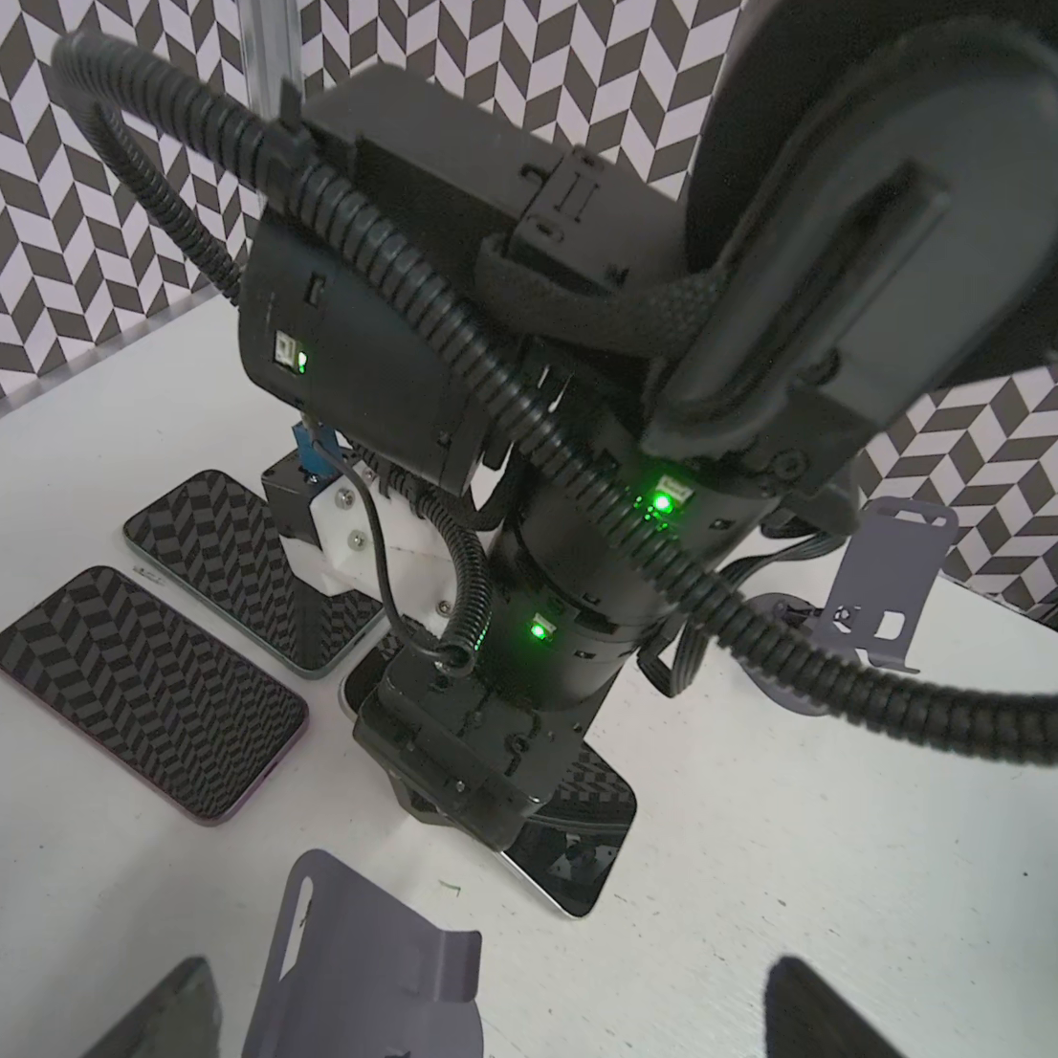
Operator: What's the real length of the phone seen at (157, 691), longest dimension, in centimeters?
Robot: 14.7
